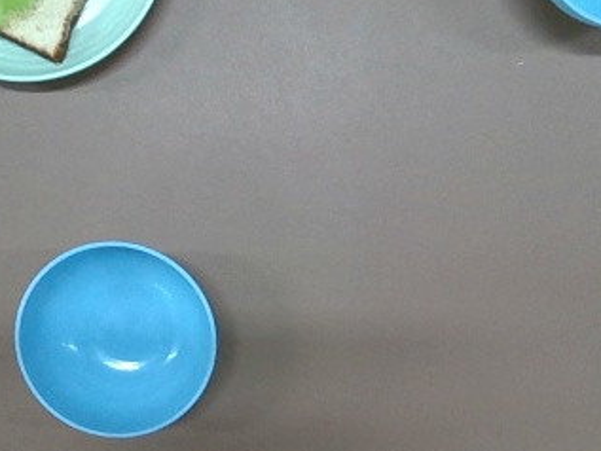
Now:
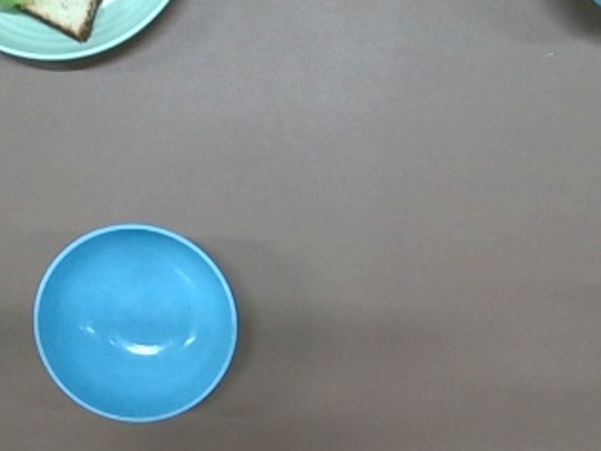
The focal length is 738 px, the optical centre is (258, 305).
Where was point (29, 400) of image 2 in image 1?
[14, 419]
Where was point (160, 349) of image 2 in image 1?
[142, 365]
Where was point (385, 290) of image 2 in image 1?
[365, 301]
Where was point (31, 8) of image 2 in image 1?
[6, 31]
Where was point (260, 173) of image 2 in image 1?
[237, 187]
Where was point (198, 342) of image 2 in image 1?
[179, 356]
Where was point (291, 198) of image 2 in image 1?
[268, 211]
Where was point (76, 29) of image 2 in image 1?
[51, 50]
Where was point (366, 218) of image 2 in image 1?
[344, 230]
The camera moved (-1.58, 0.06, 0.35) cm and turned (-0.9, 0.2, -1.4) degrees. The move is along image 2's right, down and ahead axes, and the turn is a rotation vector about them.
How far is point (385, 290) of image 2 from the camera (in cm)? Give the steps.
Match in image 1: (365, 301)
Lens distortion: small
With the camera's turn undone = (365, 301) rotated by (0.9, -0.2, 1.4) degrees = (363, 292)
Shift in x = 363 − 385 = -22 px
Pixels from centre = 363 − 258 = 105 px
Depth = (focal length × move right − pixels from centre × move ahead) ÷ shift = (738 × (-1.58) − 105 × 0.35) ÷ (-22) = (-1166.04 − 36.75) ÷ (-22) = -1202.79 ÷ (-22) = 54.7 cm
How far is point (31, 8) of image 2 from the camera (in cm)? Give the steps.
Match in image 1: (6, 31)
Lens distortion: small
With the camera's turn undone = (6, 31) rotated by (0.9, -0.2, 1.4) degrees = (9, 11)
Shift in x = 9 − 31 = -22 px
Pixels from centre = 9 − 258 = -249 px
Depth = (focal length × move right − pixels from centre × move ahead) ÷ shift = (738 × (-1.58) − (-249) × 0.35) ÷ (-22) = (-1166.04 − (-87.15)) ÷ (-22) = -1078.89 ÷ (-22) = 49.0 cm
